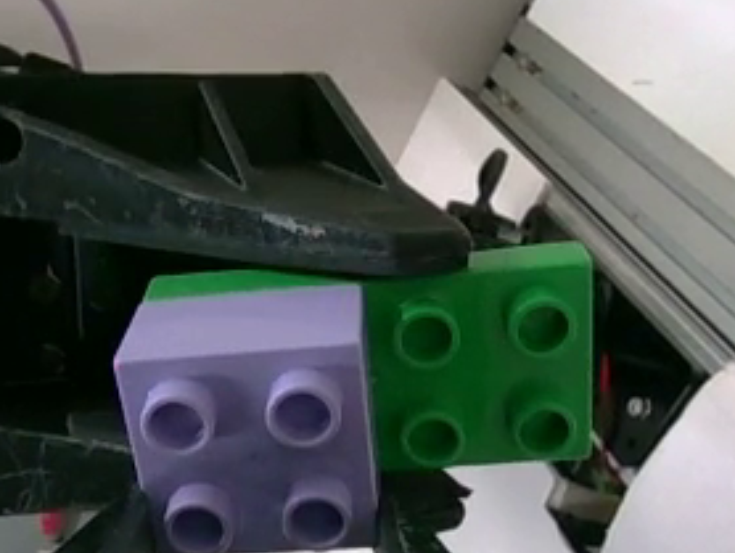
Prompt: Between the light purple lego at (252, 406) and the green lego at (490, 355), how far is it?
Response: 3.3 centimetres

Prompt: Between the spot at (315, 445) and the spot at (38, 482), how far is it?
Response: 7.5 centimetres

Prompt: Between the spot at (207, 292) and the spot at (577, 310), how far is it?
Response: 5.1 centimetres

